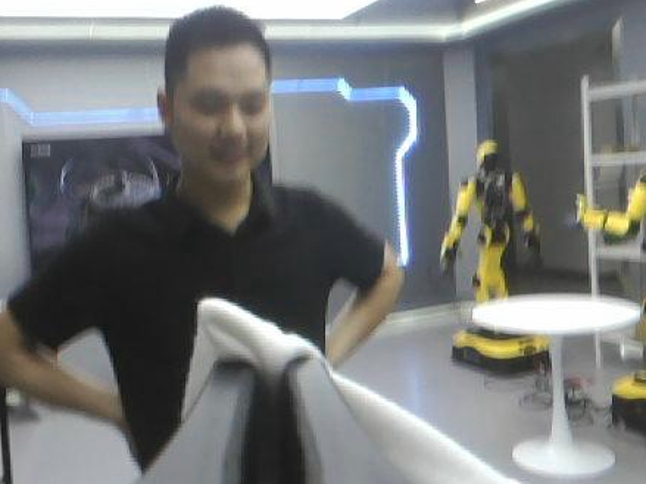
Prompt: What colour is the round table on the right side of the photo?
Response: White

Prompt: Farther one, the spot at (398, 340) or the T-shirt at (436, 474)?
Response: Of the spot at (398, 340) and the T-shirt at (436, 474), the one sitting further away is the spot at (398, 340).

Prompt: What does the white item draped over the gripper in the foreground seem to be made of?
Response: It seems to be made of soft fabric.

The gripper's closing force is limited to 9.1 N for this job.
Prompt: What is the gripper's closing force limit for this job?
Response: 9.1 N

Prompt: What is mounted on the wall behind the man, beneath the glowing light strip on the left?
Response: A dark display screen

